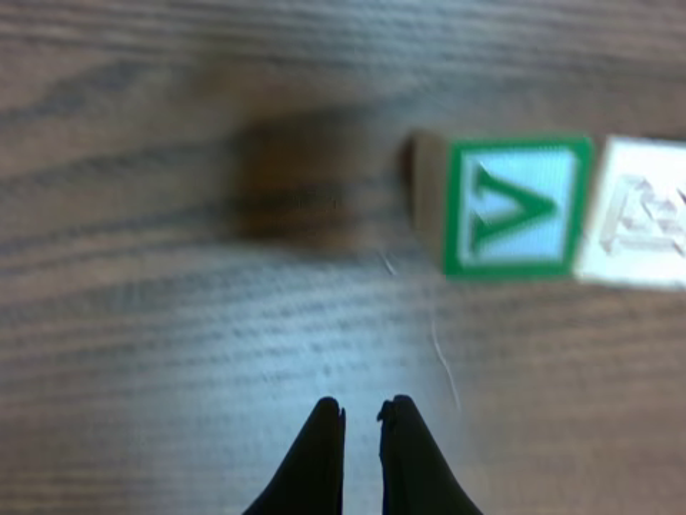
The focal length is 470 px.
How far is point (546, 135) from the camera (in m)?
0.118
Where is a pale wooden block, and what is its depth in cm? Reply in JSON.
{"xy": [660, 178], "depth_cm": 9.2}
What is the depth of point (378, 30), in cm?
10.6
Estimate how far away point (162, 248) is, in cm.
11.9
